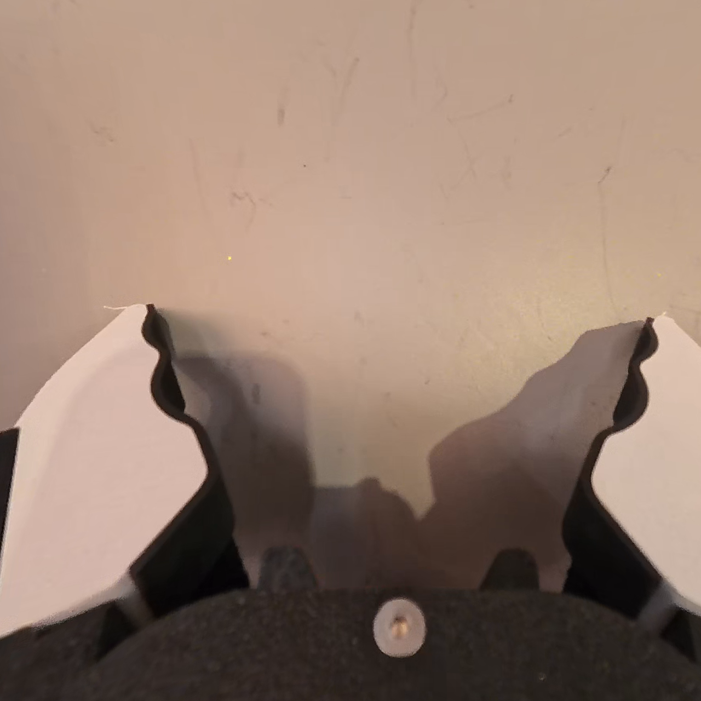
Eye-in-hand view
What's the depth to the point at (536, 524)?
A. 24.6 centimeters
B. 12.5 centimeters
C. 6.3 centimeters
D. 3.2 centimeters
B. 12.5 centimeters
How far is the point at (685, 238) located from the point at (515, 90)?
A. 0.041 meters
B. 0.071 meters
B. 0.071 meters
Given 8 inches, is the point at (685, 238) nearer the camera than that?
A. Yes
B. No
A. Yes
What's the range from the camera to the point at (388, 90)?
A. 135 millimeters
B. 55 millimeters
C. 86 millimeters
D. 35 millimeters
A. 135 millimeters
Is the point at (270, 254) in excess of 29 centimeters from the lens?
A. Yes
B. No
B. No
